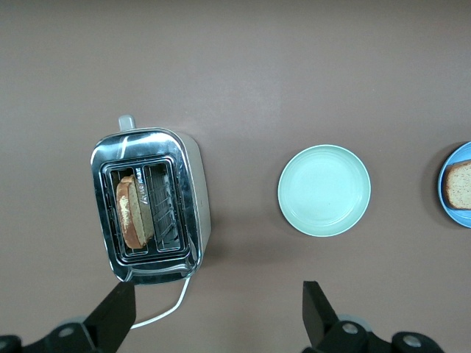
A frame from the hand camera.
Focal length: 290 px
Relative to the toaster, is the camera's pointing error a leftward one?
no
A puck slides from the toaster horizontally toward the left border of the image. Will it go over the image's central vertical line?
no
